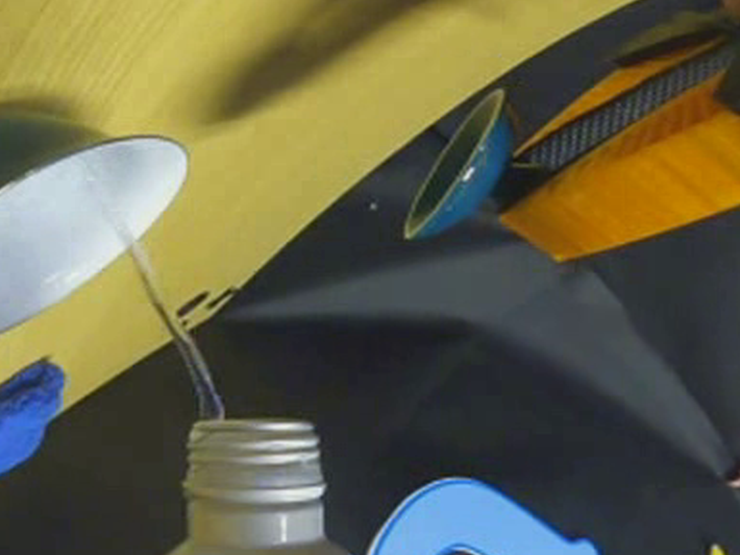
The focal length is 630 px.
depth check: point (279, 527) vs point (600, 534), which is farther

point (600, 534)

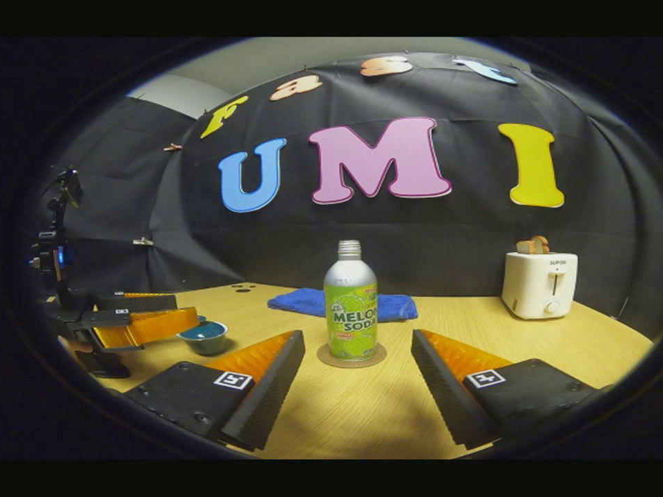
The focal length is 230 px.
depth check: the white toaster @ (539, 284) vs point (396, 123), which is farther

point (396, 123)

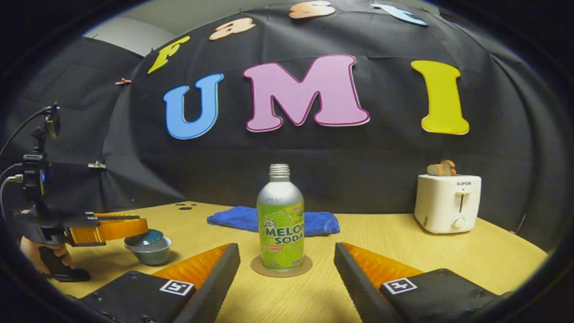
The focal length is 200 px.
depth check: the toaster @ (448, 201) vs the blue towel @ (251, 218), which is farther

the blue towel

